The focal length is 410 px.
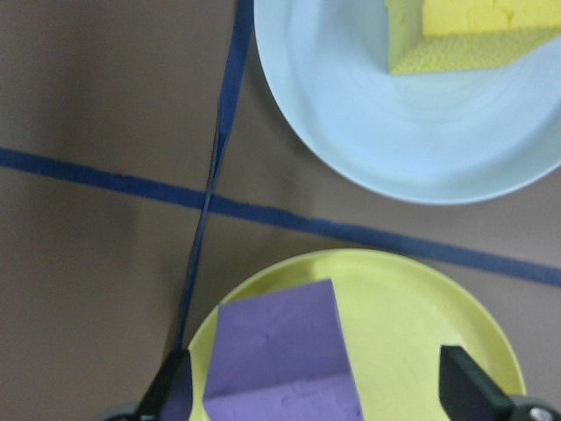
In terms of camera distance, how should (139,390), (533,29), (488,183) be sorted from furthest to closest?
(139,390) → (488,183) → (533,29)

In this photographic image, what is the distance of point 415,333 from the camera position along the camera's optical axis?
0.228 metres

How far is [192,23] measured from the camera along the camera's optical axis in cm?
21.9

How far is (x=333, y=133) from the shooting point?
8.56 inches

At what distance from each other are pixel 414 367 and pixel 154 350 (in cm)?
15.0

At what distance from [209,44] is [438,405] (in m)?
0.241

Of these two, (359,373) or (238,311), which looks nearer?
(238,311)

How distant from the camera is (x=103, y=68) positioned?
0.223 metres

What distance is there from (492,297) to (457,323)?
25mm

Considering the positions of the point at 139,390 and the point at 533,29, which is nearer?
the point at 533,29

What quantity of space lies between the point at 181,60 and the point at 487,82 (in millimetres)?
165

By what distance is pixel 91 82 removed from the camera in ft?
0.733

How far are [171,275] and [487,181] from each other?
0.179 meters

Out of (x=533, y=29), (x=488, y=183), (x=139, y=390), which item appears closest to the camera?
(x=533, y=29)

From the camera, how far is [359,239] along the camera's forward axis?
0.749 feet

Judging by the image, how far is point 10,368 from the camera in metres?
0.240

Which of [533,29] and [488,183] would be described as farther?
[488,183]

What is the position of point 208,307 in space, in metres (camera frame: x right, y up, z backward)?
(-0.044, -0.056, -0.234)

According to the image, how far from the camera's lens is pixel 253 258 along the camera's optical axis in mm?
231

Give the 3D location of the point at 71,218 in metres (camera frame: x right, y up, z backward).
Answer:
(-0.121, -0.005, -0.231)

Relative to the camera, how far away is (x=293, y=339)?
0.158 m

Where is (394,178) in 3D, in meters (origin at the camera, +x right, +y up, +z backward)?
(0.059, 0.017, -0.216)

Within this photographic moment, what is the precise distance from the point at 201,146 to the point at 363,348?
146 millimetres
